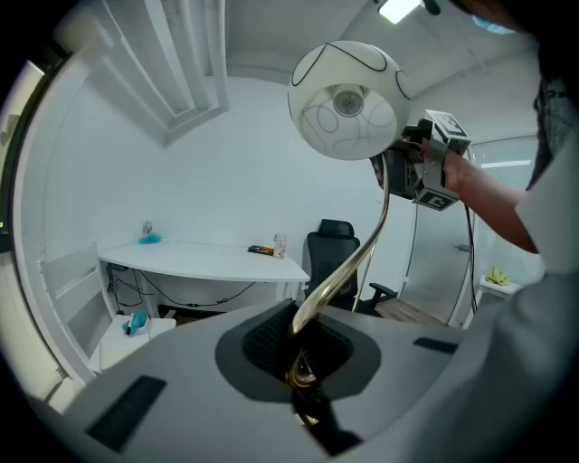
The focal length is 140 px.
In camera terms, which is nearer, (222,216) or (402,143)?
(402,143)

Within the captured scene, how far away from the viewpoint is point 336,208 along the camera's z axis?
4.072 ft

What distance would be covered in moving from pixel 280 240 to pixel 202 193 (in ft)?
2.388

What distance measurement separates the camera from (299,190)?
3.723 ft

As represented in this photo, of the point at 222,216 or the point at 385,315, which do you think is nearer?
the point at 222,216

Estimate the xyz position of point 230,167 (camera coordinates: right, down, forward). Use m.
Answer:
(-0.470, -0.515, 0.976)

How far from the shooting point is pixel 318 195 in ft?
3.873

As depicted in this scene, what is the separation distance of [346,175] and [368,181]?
30.6 centimetres

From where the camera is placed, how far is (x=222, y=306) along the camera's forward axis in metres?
1.109

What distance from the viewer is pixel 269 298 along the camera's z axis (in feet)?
3.944

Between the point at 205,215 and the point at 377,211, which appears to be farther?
the point at 377,211

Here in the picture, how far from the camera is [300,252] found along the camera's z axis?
1.216 m

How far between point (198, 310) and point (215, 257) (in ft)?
2.626

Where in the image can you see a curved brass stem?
[348,270]

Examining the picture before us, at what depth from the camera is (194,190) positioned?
0.932 meters

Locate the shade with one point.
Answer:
(346, 102)

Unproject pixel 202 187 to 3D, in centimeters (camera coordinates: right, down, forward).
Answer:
(-68.9, -35.5, 94.4)

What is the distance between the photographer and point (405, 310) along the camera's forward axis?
1399mm

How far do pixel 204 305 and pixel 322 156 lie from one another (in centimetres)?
175.1
